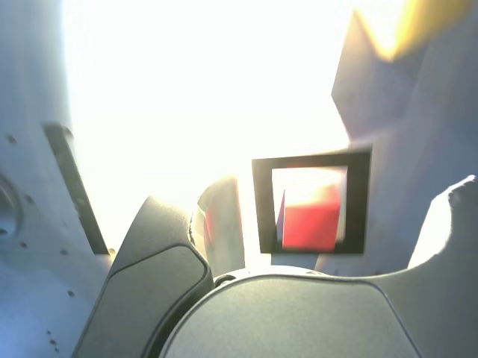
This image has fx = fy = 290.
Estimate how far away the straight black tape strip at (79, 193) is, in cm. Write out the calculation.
Real span ~ 14.7 cm
Endpoints: (52, 125), (103, 254)
Span in pixels = sqrt((103 - 52)**2 + (254 - 125)**2) = 139 px
Distance = focal length * real span / span in pixels = 290 * 14.7 / 139 = 30.7 cm
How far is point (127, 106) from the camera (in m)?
0.248
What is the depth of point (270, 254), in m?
0.288
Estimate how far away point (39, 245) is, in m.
0.338
